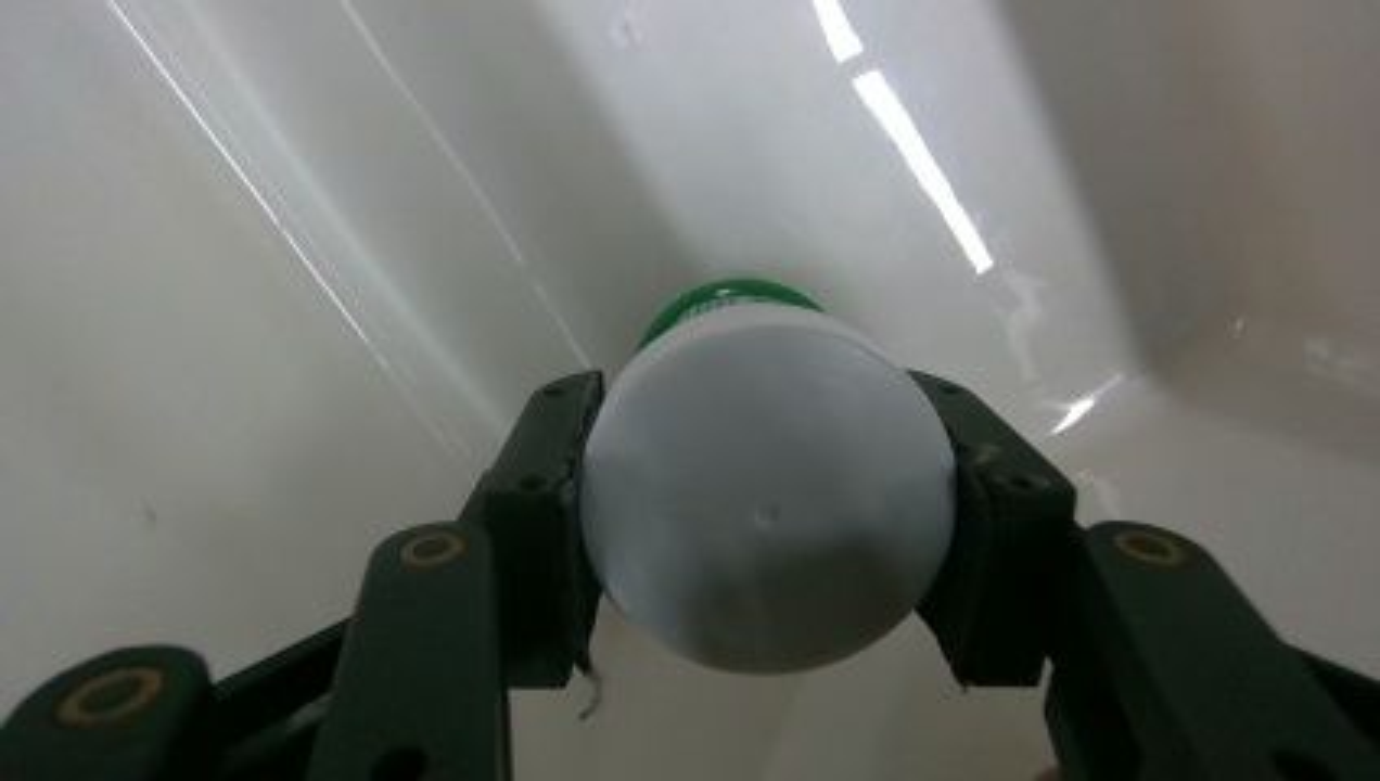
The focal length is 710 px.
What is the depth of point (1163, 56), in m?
0.12
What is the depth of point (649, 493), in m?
0.08
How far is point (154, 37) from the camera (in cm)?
12.4
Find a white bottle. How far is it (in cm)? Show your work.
Location: (769, 476)
Edge pixels: (667, 641), (865, 344)
Apparent size = √((865 - 667)² + (641 - 344)²) = 357 px
Physical size ≈ 4.0 cm
Distance = focal length · physical size / apparent size = 710 · 4.0 / 357 = 8.0 cm
